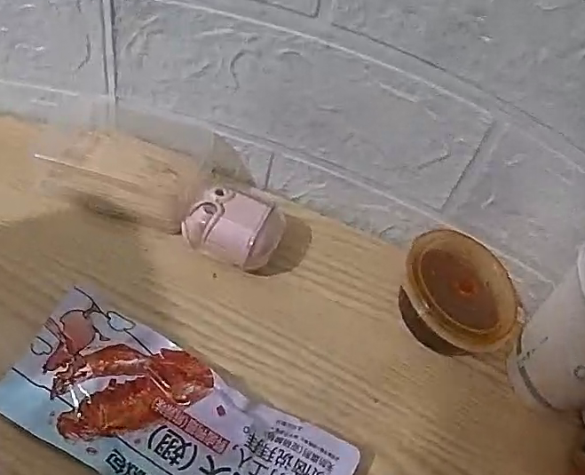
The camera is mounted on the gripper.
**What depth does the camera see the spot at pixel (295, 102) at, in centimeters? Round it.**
Roughly 28 centimeters from the viewpoint.

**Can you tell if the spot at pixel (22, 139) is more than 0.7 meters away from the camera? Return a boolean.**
false

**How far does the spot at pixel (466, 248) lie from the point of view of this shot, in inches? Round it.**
Around 11 inches.

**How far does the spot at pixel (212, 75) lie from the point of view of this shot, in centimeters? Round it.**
Maybe 27 centimeters.

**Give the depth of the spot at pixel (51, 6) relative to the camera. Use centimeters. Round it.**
Somewhere near 26 centimeters.

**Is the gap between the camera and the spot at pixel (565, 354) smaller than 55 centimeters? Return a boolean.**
true

